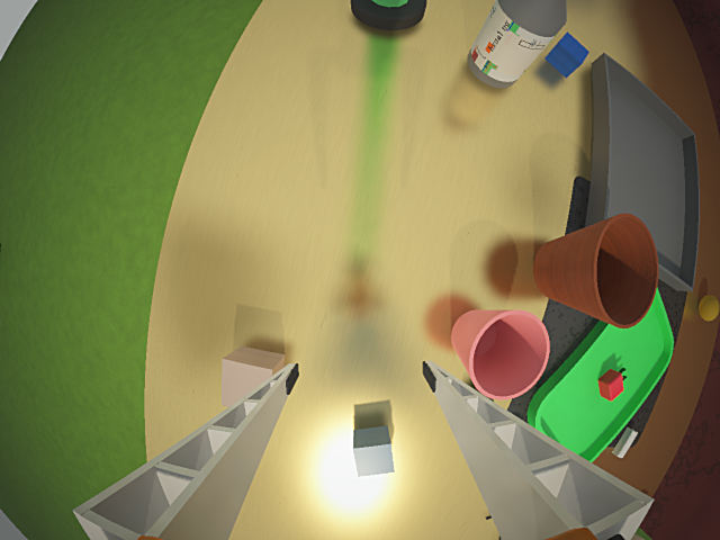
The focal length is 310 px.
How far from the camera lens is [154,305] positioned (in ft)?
0.903

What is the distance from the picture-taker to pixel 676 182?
0.897 ft

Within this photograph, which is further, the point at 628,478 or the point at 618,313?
the point at 628,478

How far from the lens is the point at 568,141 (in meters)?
0.276

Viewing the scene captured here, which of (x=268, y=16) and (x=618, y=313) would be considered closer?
(x=618, y=313)

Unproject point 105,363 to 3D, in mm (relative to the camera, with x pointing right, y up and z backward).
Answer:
(-1108, -408, -959)

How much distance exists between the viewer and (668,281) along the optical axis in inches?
10.50

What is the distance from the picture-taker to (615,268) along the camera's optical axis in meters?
0.219

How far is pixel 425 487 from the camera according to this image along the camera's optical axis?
27.9 centimetres

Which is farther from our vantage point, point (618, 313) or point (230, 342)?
point (230, 342)

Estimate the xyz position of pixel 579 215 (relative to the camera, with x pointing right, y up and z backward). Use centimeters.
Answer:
(24.6, 6.1, -27.6)

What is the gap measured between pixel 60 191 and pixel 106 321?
0.727 m

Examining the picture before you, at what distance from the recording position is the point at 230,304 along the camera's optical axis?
0.905 feet

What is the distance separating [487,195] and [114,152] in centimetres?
143.1

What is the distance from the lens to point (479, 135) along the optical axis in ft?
0.903

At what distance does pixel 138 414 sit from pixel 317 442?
3.980 feet

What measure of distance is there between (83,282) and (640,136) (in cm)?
176.7
